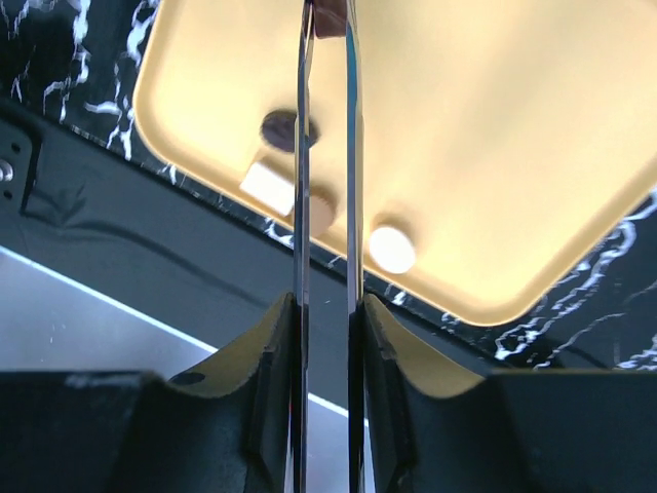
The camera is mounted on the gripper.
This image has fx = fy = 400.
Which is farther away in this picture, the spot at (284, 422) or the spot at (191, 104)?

The spot at (191, 104)

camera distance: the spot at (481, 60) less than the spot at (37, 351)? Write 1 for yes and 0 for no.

1

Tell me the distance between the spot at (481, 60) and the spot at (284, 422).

0.223 metres

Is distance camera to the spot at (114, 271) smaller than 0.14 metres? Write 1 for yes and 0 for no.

0

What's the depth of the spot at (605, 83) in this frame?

0.231 metres

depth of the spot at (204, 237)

0.303 metres

